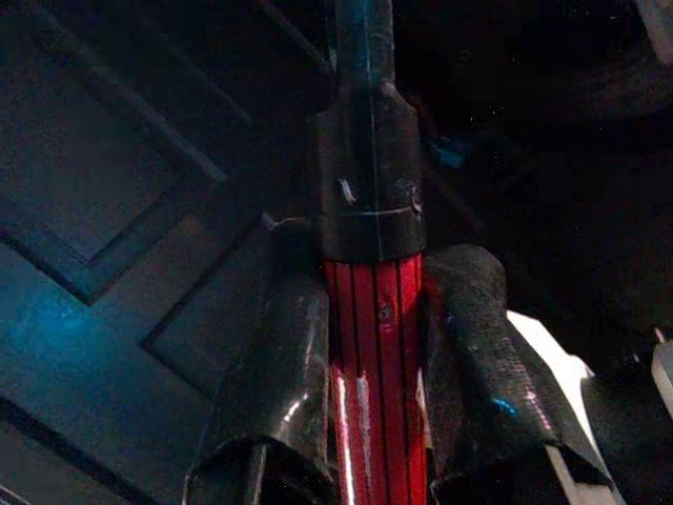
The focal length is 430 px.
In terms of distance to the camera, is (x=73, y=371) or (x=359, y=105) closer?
(x=359, y=105)

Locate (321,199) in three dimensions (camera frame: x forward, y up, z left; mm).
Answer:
(80, 10, 4)

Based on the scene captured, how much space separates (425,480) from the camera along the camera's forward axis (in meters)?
0.099

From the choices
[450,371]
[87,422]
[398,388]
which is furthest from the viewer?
[87,422]

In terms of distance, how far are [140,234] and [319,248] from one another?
1.838 feet

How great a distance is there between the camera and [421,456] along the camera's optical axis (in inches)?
3.79

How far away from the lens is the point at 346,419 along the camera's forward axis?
0.305 feet

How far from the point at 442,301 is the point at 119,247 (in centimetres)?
57.6

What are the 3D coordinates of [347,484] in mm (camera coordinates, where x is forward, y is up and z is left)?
(98, -53, -2)

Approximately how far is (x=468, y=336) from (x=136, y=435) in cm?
54.4

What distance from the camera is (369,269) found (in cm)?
7.9

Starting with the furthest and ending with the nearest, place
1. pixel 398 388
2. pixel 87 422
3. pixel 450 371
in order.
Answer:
pixel 87 422 → pixel 398 388 → pixel 450 371

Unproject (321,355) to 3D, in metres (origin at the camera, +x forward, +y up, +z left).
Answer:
(0.067, -0.016, 0.003)

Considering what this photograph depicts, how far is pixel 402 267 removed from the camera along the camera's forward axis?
0.265 feet

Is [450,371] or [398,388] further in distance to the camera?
[398,388]

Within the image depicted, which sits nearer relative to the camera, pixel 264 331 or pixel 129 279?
pixel 264 331

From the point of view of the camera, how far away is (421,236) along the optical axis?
0.082m

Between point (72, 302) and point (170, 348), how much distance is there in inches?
5.15

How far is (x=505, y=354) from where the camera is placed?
2.45 inches

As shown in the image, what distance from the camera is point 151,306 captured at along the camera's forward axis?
559mm

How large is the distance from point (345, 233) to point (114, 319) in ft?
1.795

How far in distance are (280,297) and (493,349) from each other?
36 mm

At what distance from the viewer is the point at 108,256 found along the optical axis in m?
0.556
